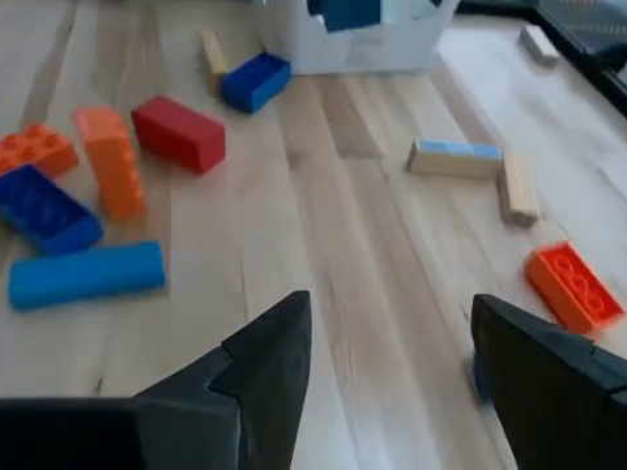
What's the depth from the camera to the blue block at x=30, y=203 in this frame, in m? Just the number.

0.247

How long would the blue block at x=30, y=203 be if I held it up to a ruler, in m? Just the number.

0.068

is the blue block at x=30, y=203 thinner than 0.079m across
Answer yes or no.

yes

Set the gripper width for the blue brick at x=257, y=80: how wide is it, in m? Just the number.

0.035

